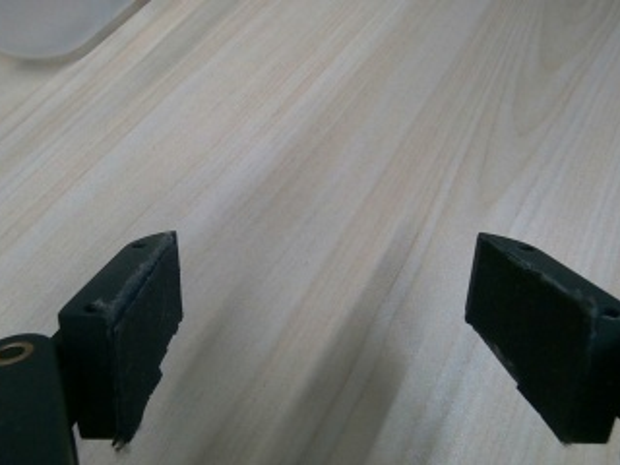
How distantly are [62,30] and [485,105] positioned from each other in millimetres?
171

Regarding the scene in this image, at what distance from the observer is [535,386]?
7.4 centimetres

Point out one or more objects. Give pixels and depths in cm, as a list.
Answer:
- tub (33, 24): 15.9 cm

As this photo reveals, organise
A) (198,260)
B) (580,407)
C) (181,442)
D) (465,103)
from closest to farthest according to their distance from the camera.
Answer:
(580,407) < (181,442) < (198,260) < (465,103)

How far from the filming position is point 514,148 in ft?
0.552

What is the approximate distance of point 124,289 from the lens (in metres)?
0.070

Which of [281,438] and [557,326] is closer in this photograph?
[557,326]

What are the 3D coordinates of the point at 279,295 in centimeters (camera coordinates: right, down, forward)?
(-1.0, 2.0, 13.1)

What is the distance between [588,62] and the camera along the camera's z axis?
0.642 feet

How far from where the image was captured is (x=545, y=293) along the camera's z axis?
0.072 metres

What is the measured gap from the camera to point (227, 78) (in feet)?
0.536

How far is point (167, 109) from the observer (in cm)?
15.3

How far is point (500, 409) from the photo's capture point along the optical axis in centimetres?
12.6

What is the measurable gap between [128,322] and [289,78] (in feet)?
0.417

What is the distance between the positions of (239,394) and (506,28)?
0.644 feet

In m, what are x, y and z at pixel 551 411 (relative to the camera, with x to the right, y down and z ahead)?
(0.040, 0.030, 0.071)

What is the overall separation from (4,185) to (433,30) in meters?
0.182

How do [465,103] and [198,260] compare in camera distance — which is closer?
[198,260]
